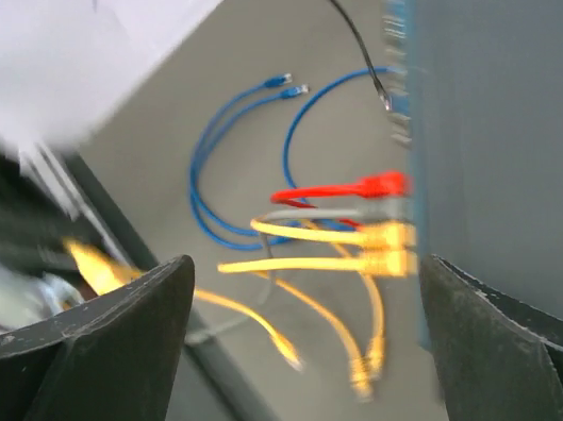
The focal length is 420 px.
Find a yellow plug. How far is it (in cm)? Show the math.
Pixel: (103, 275)
Opposite edges: (88, 283), (103, 255)
Apparent size = sqrt((103 - 88)**2 + (283 - 255)**2) = 32 px
Actual size ~ 1.6 cm
Depth = focal length * actual size / apparent size = 420 * 1.6 / 32 = 21.0 cm
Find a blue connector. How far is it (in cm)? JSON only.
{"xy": [279, 80], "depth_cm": 65.1}
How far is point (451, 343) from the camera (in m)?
0.115
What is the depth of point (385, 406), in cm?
43.2
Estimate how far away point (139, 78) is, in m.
0.844
